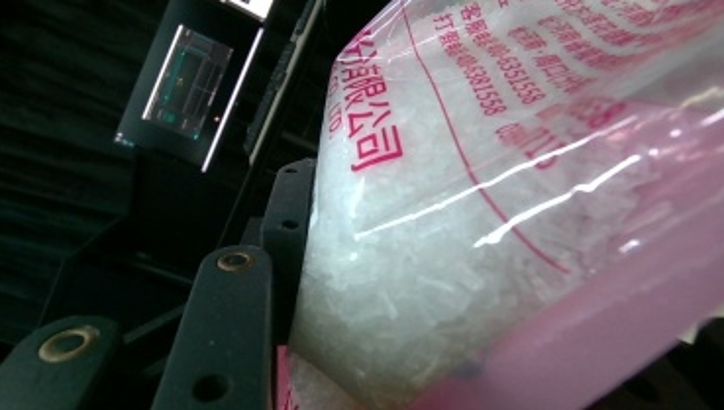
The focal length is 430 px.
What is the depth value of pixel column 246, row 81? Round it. About 5 ft
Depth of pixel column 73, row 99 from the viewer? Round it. About 6 ft
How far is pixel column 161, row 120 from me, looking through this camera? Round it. About 5 ft
